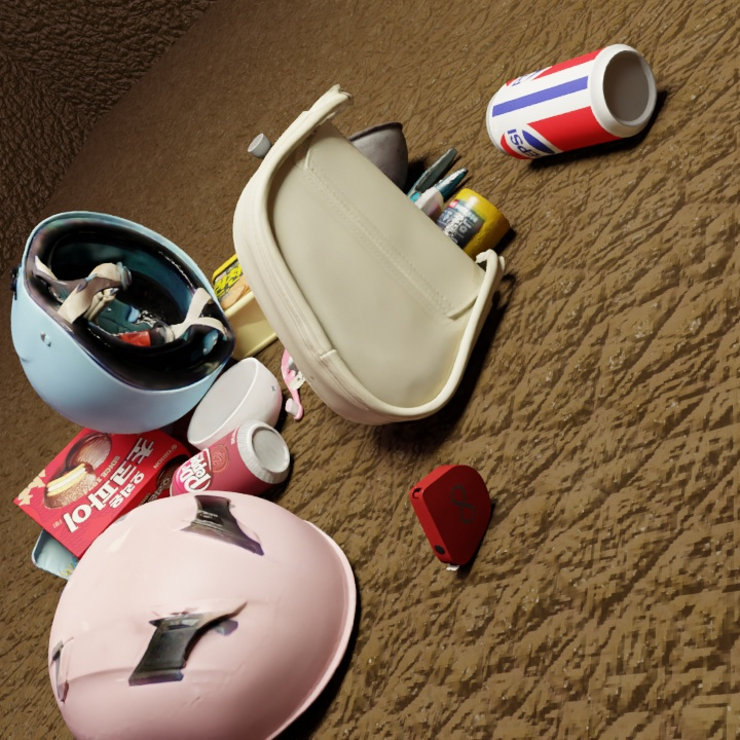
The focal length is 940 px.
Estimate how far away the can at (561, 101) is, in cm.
77.7
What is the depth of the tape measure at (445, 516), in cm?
61.1
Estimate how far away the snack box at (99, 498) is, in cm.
100.1
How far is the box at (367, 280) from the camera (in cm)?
86.8
